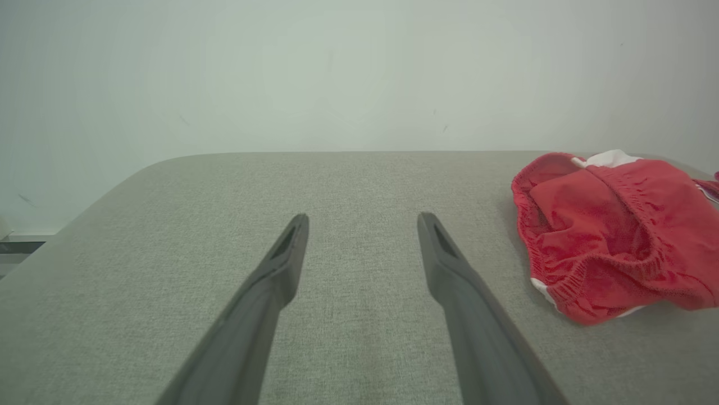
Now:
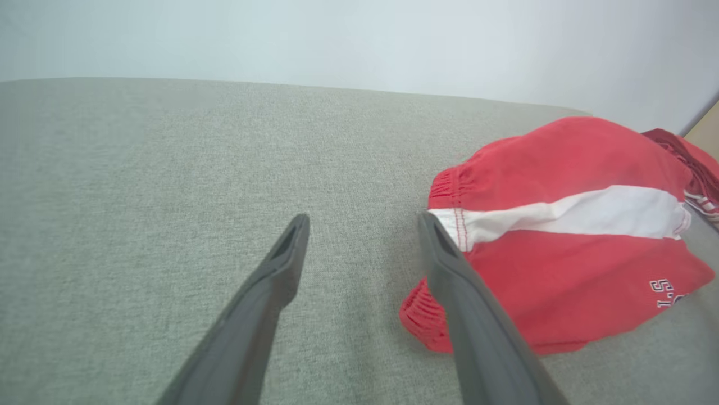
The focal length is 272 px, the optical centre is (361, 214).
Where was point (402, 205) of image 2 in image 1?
[486, 239]
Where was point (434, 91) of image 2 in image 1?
[497, 147]
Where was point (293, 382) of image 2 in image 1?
[422, 356]
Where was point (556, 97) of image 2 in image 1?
[623, 142]
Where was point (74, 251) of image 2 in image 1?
hidden
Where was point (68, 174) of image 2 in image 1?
[249, 217]
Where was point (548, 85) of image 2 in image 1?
[613, 132]
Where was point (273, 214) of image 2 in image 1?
[390, 244]
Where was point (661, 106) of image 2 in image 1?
out of view
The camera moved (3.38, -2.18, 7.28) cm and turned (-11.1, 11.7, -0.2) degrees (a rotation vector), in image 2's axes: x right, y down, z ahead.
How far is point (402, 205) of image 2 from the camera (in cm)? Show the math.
Same point in image 1: (486, 239)
Lens distortion: small
With the camera's turn undone = (486, 239) rotated by (11.1, -11.7, 0.2) degrees = (424, 186)
Parallax in x = 424 − 402 = 22 px
Pixels from centre = 424 − 361 = 63 px
Depth = (focal length × move right − pixels from centre × move ahead) / parallax = (272 × 3.38 − 63 × 7.28) / 22 = (919.36 − 458.64) / 22 = 460.72 / 22 = 20.9 cm
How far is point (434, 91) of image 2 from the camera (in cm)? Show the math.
Same point in image 1: (497, 147)
Lens distortion: small
With the camera's turn undone = (497, 147) rotated by (11.1, -11.7, 0.2) degrees = (440, 96)
Parallax in x = 440 − 434 = 6 px, too small to triangulate
Depth by eye ≈ 60.7 cm
